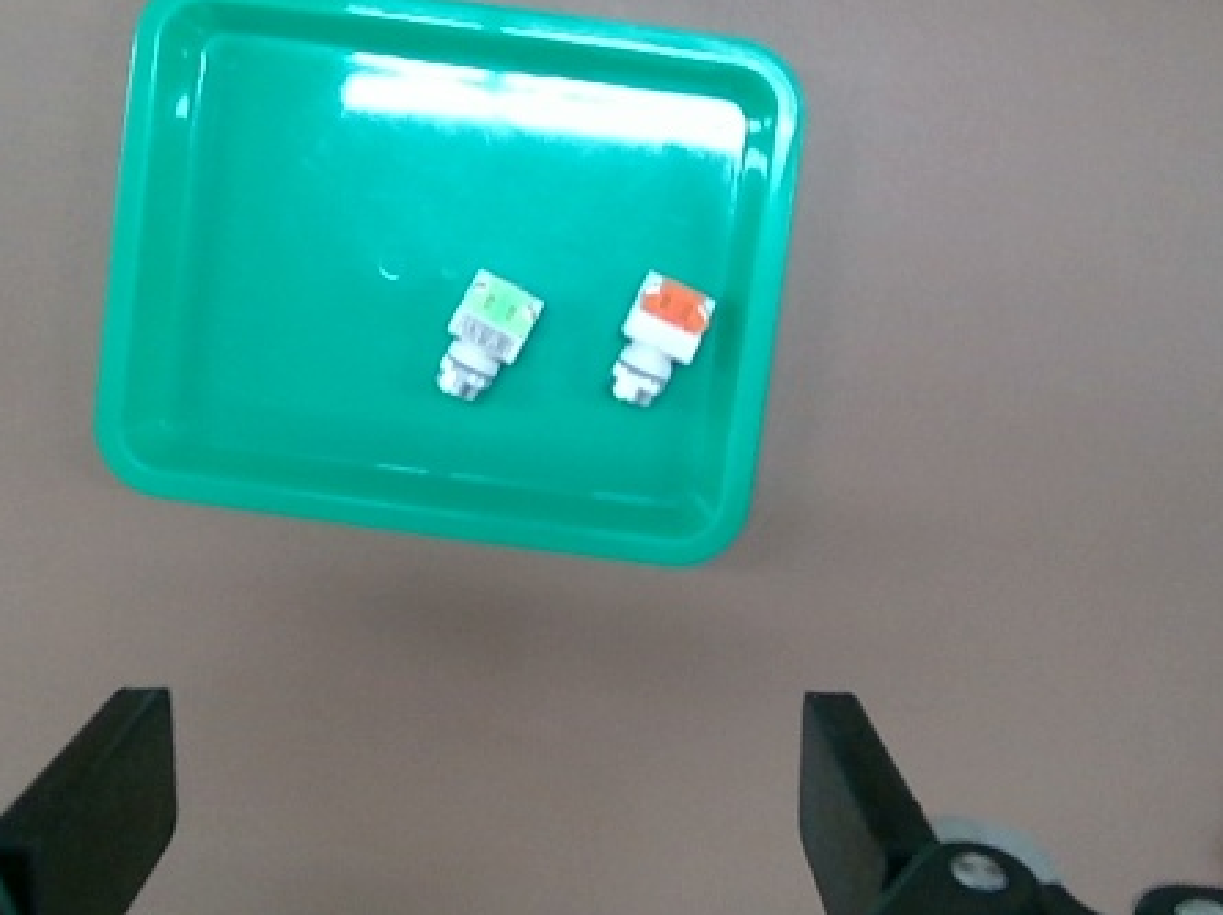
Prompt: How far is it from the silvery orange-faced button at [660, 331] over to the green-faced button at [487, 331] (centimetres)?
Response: Roughly 8.5 cm.

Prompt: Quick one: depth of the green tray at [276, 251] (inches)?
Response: 21.9 in or so.

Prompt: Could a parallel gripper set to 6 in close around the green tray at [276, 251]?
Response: Nope

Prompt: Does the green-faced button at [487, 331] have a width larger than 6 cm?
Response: Nope

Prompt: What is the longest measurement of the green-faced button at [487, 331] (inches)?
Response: It measures roughly 2.4 in.

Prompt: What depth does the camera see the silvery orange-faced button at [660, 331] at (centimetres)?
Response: The camera is 52.6 cm from the silvery orange-faced button at [660, 331].

